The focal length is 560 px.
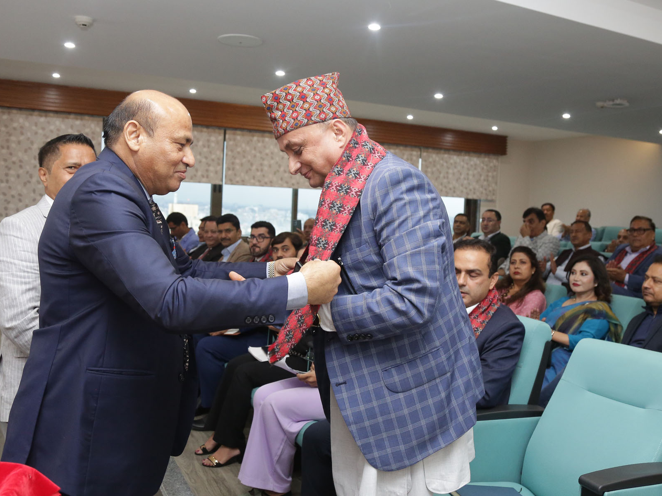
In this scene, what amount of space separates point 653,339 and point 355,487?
223cm

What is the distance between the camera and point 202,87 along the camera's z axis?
7.15m

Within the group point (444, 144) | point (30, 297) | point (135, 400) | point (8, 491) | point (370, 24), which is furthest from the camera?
point (444, 144)

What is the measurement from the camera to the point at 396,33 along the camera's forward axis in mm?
3741

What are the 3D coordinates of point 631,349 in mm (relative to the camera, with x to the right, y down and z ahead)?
(976, 329, 1811)

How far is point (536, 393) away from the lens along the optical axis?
2.15 meters

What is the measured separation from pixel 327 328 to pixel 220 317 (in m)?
0.24

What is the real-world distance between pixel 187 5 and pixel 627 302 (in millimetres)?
3171

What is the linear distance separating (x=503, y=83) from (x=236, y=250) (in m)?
2.77

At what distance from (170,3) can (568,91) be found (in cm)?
356

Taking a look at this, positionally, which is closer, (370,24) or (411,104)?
(370,24)

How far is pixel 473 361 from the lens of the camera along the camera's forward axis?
1.26 meters

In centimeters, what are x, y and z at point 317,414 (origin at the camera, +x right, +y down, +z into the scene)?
(-6, 71, 240)

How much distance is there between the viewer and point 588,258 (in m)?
3.18

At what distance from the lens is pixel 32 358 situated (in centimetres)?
112

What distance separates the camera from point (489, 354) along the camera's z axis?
2.13m

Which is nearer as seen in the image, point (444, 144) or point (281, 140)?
point (281, 140)

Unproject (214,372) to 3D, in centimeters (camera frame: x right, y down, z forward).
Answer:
(-72, 77, 348)

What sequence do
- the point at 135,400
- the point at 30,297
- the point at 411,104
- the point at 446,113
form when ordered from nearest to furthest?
1. the point at 135,400
2. the point at 30,297
3. the point at 411,104
4. the point at 446,113

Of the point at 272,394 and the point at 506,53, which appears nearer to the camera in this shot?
the point at 272,394

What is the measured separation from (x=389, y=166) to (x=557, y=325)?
2289 mm

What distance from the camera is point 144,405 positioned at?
1.15 m

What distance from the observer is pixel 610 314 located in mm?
2939
